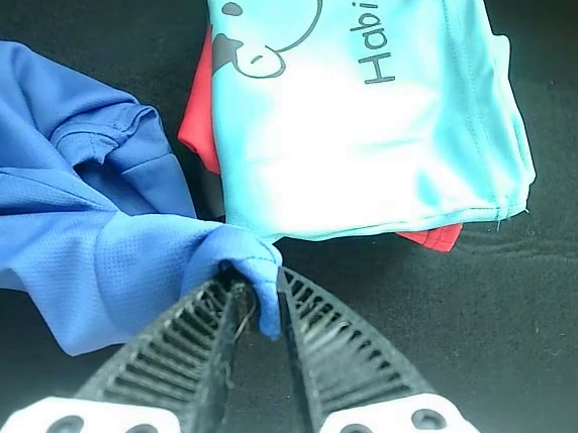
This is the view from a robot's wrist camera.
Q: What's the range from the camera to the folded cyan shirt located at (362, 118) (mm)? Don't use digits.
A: two hundred fifty-one millimetres
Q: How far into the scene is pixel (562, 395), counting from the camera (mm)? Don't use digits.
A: three hundred thirty-three millimetres
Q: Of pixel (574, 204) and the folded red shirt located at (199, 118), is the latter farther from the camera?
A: no
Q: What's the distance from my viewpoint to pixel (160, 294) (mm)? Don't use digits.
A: one hundred fifty-one millimetres
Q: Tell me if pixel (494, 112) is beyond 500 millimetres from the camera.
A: no
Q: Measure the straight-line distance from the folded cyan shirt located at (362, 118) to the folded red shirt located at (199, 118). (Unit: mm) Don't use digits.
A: eighty-nine millimetres
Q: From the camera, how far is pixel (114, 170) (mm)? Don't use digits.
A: two hundred forty-two millimetres
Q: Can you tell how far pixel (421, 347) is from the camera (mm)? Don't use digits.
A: three hundred eleven millimetres
